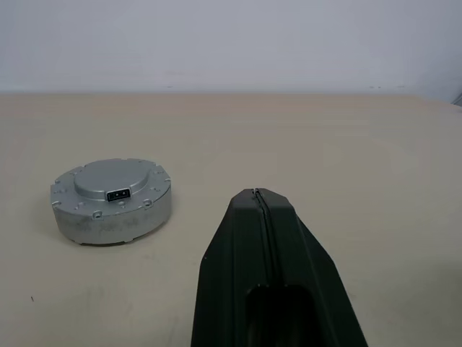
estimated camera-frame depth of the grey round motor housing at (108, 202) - 20.3 centimeters
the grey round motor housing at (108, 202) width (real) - 8.5 centimeters
